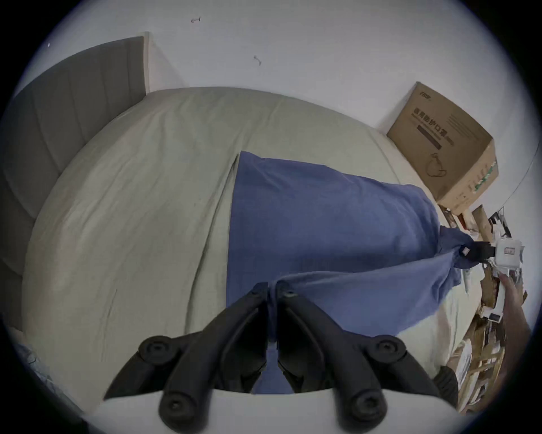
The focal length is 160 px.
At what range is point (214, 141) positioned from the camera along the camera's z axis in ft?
1.04

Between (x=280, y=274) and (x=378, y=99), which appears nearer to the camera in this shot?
(x=280, y=274)

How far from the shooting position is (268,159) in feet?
1.02

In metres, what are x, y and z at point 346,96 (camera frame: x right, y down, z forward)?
(0.421, -0.682, 0.670)

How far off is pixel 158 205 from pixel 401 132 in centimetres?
124.6

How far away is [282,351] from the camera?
0.08 metres

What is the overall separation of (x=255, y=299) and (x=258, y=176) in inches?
8.94

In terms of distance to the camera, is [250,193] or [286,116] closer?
[250,193]

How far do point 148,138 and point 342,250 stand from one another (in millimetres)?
482

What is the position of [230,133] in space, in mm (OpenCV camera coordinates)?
(-98, -204, 347)

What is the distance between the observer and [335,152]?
0.41 meters

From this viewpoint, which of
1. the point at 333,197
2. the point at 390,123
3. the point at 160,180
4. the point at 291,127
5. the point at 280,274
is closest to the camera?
the point at 280,274

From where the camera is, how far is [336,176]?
1.100 ft

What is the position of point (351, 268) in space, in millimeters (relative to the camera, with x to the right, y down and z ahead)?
(120, 75, 214)

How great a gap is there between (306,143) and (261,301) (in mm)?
407

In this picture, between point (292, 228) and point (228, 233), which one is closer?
point (228, 233)

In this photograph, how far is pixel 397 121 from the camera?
726mm

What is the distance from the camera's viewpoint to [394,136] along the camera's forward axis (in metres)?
0.77

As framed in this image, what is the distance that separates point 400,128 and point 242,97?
0.98 meters

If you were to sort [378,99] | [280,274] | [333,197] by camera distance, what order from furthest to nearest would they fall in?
[378,99] → [333,197] → [280,274]

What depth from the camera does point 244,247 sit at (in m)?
0.20

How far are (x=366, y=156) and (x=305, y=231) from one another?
42.3 cm

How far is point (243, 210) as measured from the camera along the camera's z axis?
231mm
